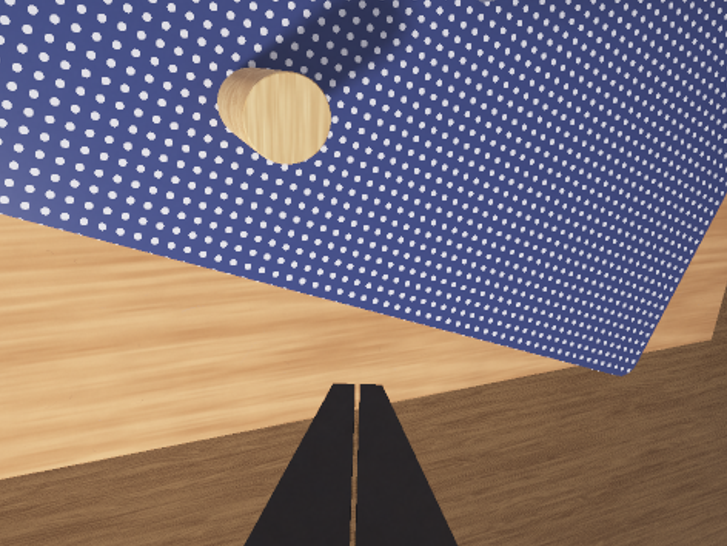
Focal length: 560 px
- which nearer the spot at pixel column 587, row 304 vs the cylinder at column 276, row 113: The cylinder at column 276, row 113
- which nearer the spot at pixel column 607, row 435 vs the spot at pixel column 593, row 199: The spot at pixel column 593, row 199
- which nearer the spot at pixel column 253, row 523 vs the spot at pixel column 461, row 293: The spot at pixel column 461, row 293
